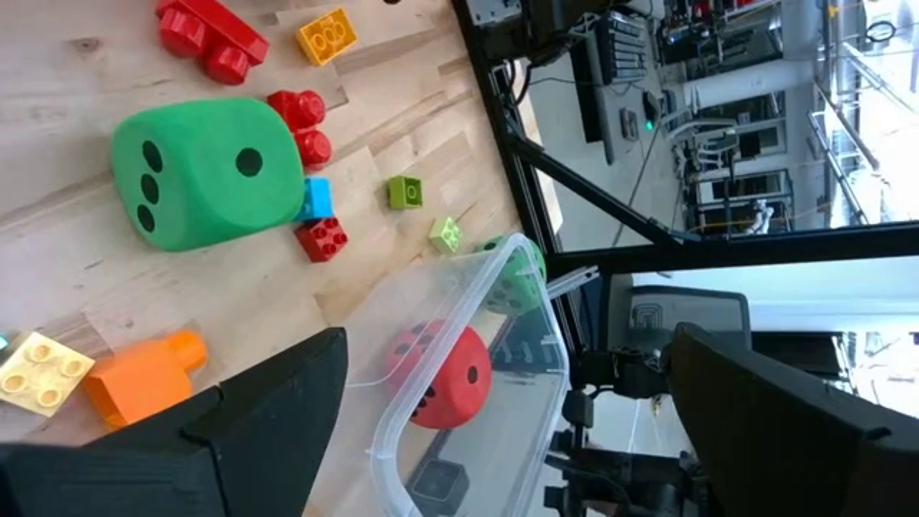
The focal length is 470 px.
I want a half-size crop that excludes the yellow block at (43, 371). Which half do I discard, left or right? left
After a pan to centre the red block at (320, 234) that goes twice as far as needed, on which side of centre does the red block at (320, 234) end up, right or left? right
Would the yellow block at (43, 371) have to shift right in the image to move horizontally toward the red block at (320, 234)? yes
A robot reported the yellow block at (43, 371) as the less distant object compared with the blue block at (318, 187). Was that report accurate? yes
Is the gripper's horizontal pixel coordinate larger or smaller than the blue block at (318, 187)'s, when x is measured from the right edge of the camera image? smaller
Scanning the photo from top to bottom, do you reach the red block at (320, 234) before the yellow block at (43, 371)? yes
